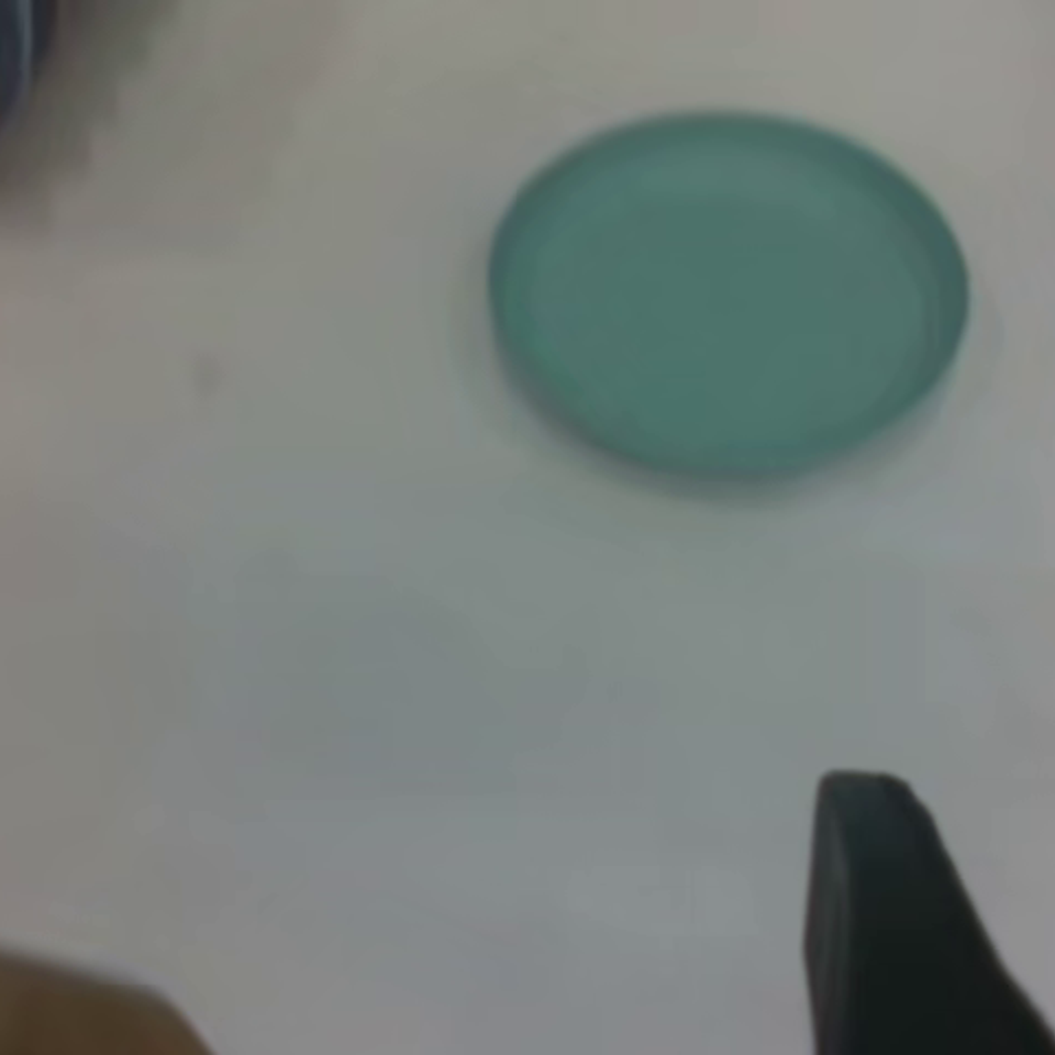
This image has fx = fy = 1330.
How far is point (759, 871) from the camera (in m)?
0.448
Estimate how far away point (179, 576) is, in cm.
52.0
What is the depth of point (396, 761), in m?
0.475
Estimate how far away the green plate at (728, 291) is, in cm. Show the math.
Physical span ≈ 20.1 cm
Edges: (491, 294), (968, 294)
Span in the image = 968 - 491 = 477 px
Distance from the camera = focal length * physical span / span in the image = 1330 * 20.1 / 477 = 56.0 cm
